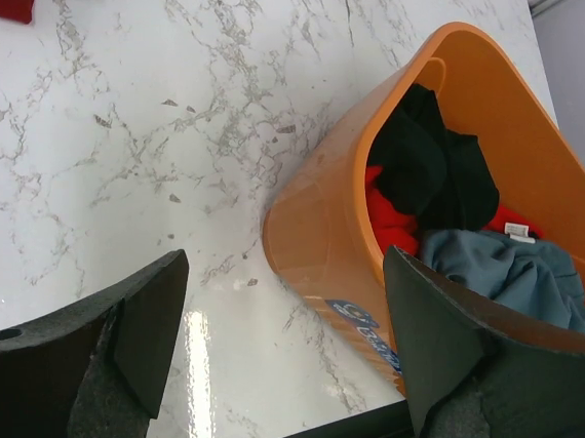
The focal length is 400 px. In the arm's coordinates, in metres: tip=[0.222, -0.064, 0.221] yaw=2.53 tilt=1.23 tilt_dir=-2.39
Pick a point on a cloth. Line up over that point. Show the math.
Cloth: pixel (532, 279)
Where the gripper would land: (157, 296)
Offset right in the picture ≈ 0.336 m
Offset up in the picture ≈ 0.019 m
Picture right, in the arm's axes = (cos(yaw), sin(yaw)) = (cos(2.53), sin(2.53)) = (-0.819, 0.574)
Picture up, in the arm's axes = (-sin(yaw), cos(yaw)) = (-0.574, -0.819)
Move = offset right × picture right + offset up × picture up = 0.336 × (-0.819, 0.574) + 0.019 × (-0.574, -0.819) = (-0.286, 0.177) m
Goal = tip + move = (0.222, -0.064) + (-0.286, 0.177) = (-0.064, 0.113) m
Length of the move = √((-0.286)² + 0.177²) = 0.336 m
Already lined up (within 0.02 m)? 0.336 ≥ 0.02, so no
